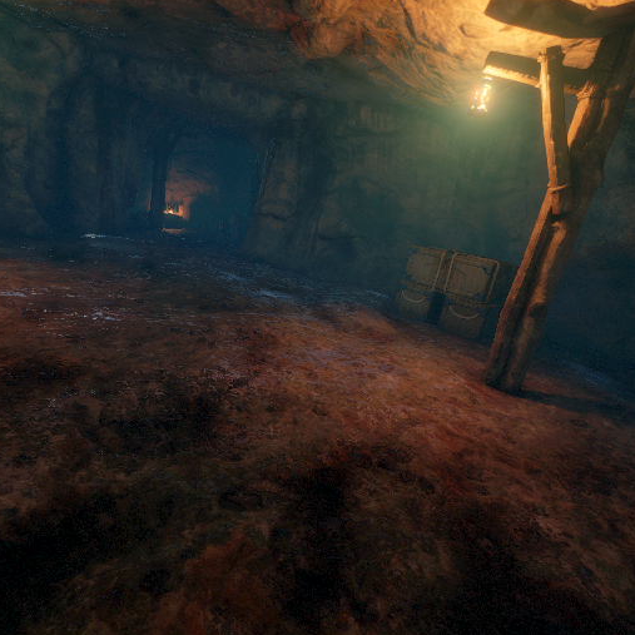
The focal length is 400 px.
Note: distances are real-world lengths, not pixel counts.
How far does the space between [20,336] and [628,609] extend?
581cm

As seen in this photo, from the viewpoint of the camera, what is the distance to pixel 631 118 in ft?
28.3

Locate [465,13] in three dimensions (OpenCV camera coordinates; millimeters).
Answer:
(1899, -3918, 5458)

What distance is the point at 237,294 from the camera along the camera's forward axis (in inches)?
315

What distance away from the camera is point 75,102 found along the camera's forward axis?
11941 millimetres

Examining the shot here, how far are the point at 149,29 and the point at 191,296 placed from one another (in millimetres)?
6169

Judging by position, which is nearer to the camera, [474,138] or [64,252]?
[64,252]

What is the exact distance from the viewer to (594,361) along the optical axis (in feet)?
29.7

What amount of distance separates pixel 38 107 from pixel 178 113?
4913mm

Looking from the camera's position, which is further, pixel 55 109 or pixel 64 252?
pixel 55 109

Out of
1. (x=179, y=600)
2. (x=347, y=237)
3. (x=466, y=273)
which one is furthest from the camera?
(x=347, y=237)

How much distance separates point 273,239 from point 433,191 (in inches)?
213

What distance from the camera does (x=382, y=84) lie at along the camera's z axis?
28.6 feet

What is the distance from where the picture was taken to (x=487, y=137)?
11.1 m

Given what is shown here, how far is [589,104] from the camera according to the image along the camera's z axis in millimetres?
5148

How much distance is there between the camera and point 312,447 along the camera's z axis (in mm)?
3495

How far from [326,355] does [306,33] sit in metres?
5.41

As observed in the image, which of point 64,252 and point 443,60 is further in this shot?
point 64,252

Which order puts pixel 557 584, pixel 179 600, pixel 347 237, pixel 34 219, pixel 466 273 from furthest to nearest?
pixel 347 237 → pixel 34 219 → pixel 466 273 → pixel 557 584 → pixel 179 600

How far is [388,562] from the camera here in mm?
2362

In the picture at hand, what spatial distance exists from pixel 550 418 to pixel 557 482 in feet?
5.64

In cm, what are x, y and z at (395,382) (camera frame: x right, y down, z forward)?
(103, 88, 534)

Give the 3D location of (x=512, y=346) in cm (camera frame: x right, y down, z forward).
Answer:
(283, 43, 590)
